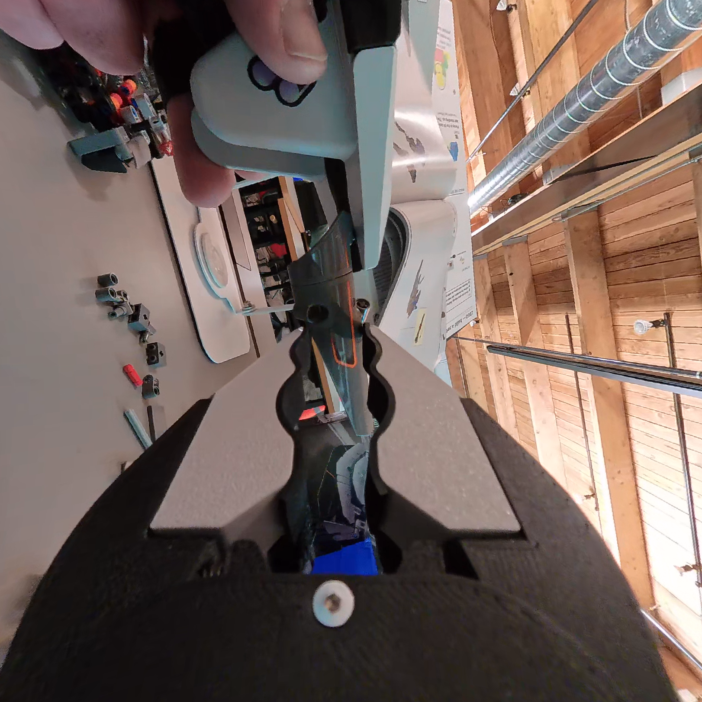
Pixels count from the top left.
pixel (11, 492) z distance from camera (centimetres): 12.7
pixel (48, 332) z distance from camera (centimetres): 16.2
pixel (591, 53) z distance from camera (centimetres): 311.2
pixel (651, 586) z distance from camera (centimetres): 372.4
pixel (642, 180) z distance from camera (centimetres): 269.0
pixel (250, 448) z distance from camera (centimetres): 7.7
